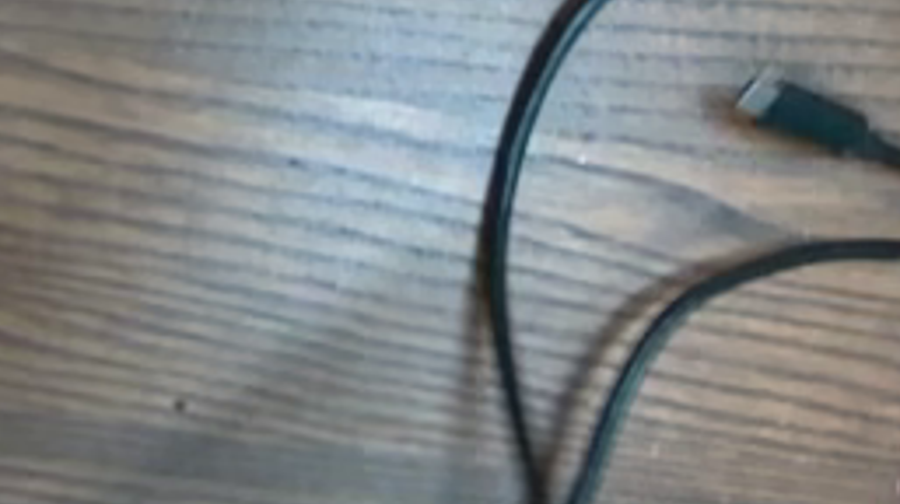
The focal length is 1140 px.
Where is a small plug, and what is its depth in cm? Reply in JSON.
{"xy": [789, 106], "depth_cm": 25.6}
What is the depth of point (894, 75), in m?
0.26
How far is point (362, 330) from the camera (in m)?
0.24
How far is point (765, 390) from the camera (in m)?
0.25
